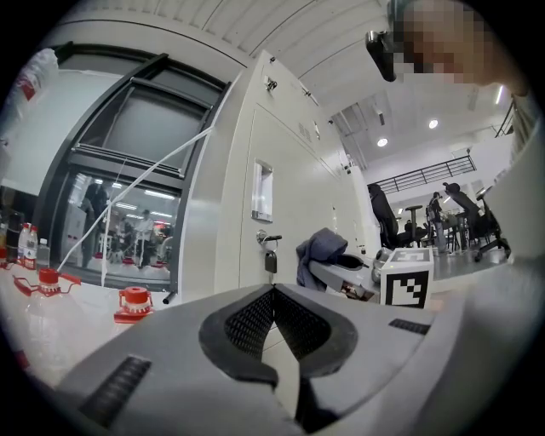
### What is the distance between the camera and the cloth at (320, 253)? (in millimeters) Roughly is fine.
roughly 193 mm

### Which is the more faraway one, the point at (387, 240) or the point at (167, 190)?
the point at (387, 240)

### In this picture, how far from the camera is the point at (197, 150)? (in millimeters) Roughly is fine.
roughly 815 mm

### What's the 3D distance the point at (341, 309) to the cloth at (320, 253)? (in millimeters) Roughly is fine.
roughly 136 mm

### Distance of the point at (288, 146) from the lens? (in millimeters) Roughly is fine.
roughly 297 mm

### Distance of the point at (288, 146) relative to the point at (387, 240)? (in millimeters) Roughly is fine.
roughly 1939 mm

